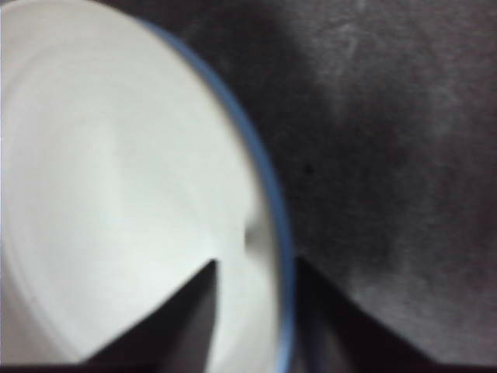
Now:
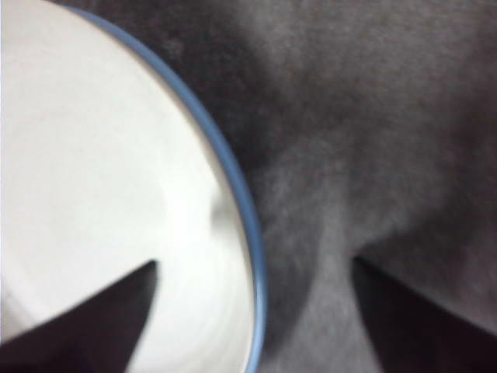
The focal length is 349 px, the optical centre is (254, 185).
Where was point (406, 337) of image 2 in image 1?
on the gripper
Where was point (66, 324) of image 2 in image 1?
on the gripper
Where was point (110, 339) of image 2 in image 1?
on the gripper
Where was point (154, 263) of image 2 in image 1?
on the gripper
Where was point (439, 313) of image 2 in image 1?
on the gripper
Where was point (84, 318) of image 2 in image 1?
on the gripper
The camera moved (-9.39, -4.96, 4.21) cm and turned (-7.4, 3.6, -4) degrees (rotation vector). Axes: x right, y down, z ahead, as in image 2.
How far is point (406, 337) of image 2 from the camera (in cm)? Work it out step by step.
Match in image 1: it moves with the camera, so can't triangulate
Depth ≈ 8.7 cm
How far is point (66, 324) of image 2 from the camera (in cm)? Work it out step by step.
Match in image 1: it moves with the camera, so can't triangulate
Depth ≈ 8.1 cm
